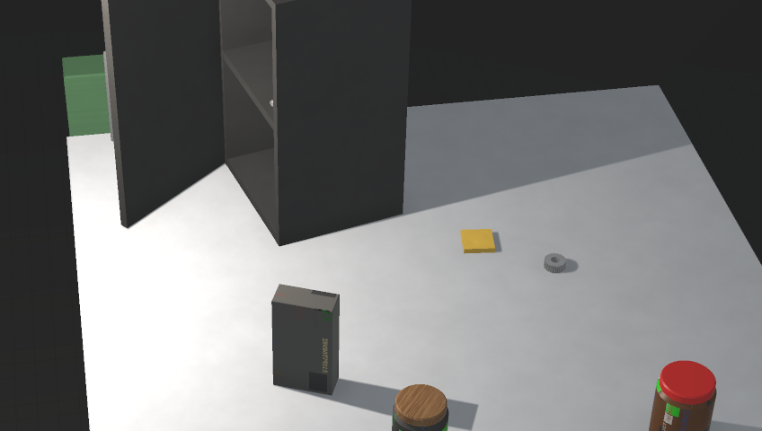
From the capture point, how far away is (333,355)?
2.398 m

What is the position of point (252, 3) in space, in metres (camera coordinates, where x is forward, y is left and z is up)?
(2.695, 0.204, 0.337)

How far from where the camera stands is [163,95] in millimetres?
2658

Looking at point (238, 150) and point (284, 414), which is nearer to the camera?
point (284, 414)

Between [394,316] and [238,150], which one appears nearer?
[394,316]

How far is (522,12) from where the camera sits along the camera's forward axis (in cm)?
495.0

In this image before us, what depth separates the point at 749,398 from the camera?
8.050 ft

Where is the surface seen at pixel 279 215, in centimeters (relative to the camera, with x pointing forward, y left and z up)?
(266.1, 16.0, 0.1)

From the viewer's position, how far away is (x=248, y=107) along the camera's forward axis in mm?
2812

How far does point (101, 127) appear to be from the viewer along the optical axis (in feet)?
11.935

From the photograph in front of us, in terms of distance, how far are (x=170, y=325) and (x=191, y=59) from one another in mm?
432

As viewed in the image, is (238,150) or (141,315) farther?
(238,150)

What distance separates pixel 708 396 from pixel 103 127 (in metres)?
1.746

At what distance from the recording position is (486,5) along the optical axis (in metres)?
4.973

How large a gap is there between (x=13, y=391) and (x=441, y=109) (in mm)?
1241

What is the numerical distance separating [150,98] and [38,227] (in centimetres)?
155.6

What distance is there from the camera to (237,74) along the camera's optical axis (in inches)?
105.60
